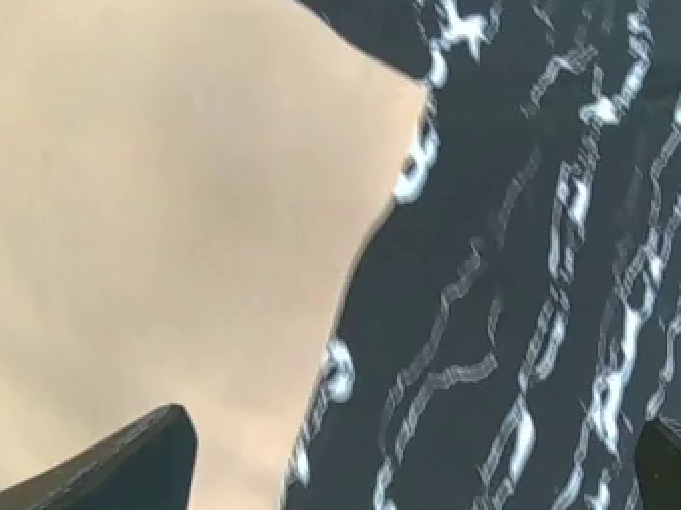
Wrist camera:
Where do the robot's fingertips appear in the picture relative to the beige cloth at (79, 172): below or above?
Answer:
below
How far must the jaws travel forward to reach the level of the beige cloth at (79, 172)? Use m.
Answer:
0.074
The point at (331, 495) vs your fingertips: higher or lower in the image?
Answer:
lower
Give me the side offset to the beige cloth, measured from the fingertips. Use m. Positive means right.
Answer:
-0.081
